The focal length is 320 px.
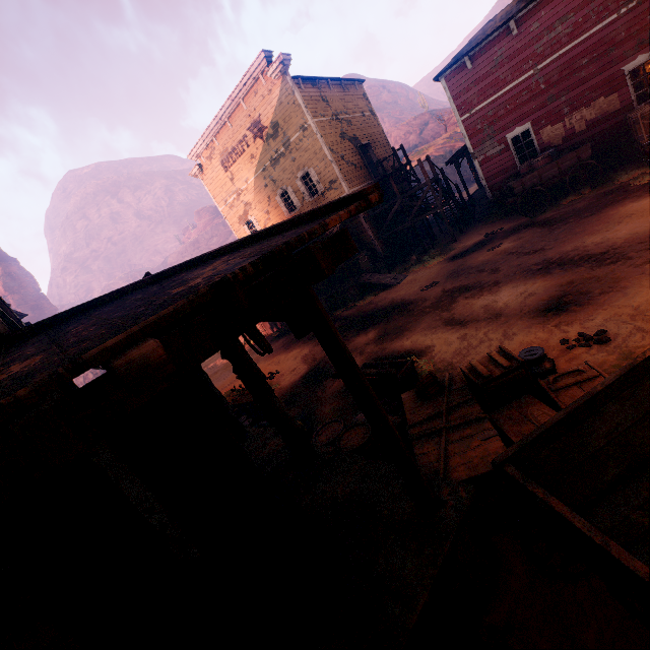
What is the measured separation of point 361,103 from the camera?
21312 mm

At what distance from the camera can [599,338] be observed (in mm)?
5242

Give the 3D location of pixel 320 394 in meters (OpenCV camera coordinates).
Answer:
(-0.13, 1.96, 9.17)

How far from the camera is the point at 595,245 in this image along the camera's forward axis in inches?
328

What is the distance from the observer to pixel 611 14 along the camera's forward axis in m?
11.5

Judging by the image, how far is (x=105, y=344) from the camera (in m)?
1.23

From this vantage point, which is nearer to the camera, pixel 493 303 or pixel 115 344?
pixel 115 344

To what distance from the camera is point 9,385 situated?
3.92 feet

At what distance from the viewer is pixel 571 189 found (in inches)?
498

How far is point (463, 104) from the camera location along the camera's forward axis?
48.9 ft

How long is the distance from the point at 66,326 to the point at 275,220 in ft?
68.0

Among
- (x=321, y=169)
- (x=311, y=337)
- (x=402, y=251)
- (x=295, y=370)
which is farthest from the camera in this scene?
(x=402, y=251)

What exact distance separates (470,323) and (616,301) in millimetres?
2817

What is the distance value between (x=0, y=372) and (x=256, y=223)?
22.4 metres

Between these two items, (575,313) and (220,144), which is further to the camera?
(220,144)

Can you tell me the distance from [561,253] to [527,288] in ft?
6.30

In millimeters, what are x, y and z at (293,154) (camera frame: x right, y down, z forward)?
(-1820, -9675, 18484)

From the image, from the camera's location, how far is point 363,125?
20812 millimetres

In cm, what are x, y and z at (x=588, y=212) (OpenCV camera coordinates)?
(860, -366, 1060)

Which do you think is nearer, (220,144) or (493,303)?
(493,303)

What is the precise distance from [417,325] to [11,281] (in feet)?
303

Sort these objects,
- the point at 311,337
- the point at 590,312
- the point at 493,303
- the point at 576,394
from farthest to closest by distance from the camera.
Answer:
1. the point at 311,337
2. the point at 493,303
3. the point at 590,312
4. the point at 576,394

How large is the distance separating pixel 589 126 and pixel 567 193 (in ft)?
8.76
